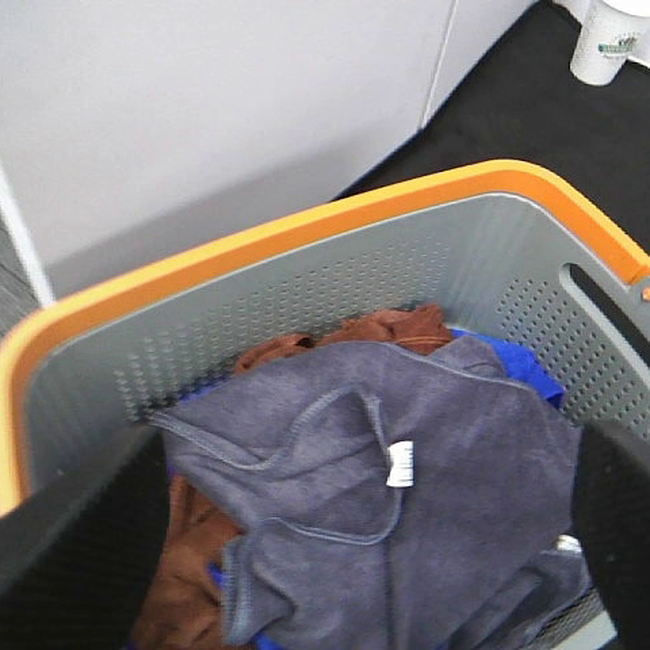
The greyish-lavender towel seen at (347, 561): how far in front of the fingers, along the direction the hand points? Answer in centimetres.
21.3 centimetres
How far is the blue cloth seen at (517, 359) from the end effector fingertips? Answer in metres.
0.435 metres
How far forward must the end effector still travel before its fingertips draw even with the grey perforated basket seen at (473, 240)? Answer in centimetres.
39.0 centimetres
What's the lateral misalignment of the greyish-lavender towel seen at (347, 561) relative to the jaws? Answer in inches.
0.4 inches left
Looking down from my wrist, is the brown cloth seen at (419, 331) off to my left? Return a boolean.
false
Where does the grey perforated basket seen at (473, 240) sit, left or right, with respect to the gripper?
right
